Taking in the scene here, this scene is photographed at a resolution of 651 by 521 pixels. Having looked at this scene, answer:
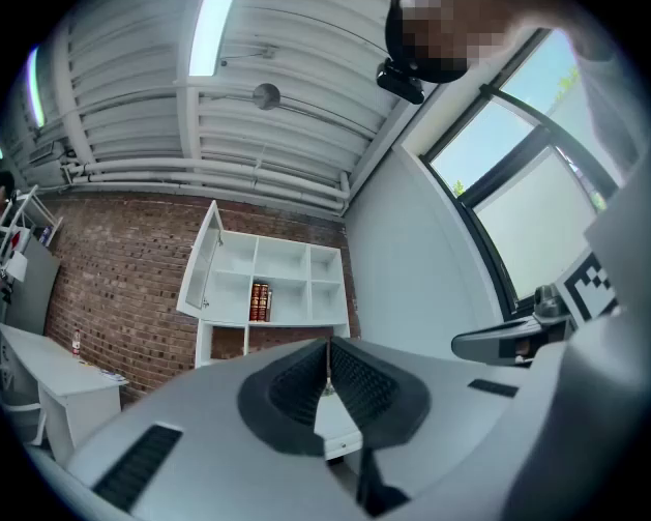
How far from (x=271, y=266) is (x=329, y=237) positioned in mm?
804

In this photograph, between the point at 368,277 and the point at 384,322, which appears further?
the point at 368,277

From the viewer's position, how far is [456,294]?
711mm

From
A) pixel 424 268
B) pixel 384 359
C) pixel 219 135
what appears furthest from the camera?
pixel 219 135

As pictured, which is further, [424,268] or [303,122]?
[303,122]

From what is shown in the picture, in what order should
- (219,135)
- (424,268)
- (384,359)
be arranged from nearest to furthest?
(384,359), (424,268), (219,135)

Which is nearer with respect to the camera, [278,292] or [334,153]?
[278,292]

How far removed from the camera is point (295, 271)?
138.7 cm

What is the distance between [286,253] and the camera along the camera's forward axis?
53.11 inches

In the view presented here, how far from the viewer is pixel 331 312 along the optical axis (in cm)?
132.6

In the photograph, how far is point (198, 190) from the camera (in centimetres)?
131.2

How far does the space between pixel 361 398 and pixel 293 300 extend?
126.0cm

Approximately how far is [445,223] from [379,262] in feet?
2.152

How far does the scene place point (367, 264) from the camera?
1.510m

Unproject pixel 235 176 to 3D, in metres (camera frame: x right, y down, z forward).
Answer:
(-0.913, -0.852, 1.349)

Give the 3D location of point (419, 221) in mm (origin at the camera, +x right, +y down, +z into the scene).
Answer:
(675, -283, 1007)

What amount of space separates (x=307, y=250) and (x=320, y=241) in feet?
1.681

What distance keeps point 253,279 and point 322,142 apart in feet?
5.009

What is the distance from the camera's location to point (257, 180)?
1.412 metres

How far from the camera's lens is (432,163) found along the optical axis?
1.207 meters

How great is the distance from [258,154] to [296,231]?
97.5cm

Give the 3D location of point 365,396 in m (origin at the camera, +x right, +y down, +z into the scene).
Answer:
(0.021, 0.072, 0.066)

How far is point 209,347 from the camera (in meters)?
0.841
